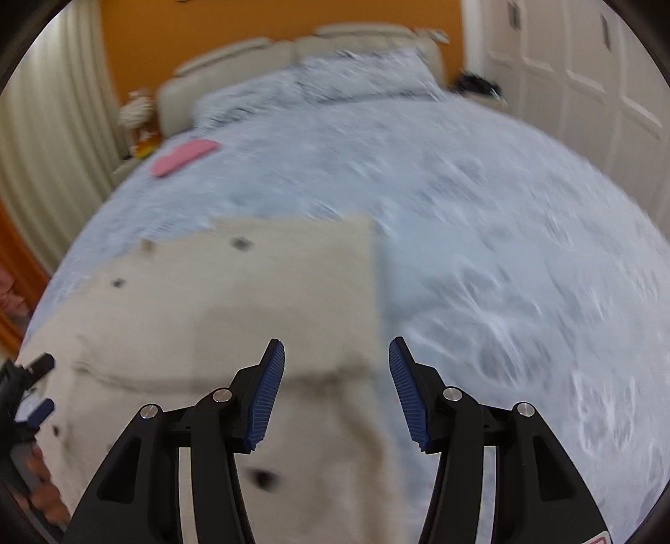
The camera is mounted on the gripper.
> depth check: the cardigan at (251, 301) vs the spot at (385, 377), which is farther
My answer is the cardigan at (251, 301).
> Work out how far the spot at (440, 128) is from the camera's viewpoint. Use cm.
It's 59.0 cm away.
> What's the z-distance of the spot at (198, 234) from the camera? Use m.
Roughly 0.357 m.
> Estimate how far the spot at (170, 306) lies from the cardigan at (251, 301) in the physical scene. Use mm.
Best guess: 113 mm.
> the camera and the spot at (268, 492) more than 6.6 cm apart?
Yes.
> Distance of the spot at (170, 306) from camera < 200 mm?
No.
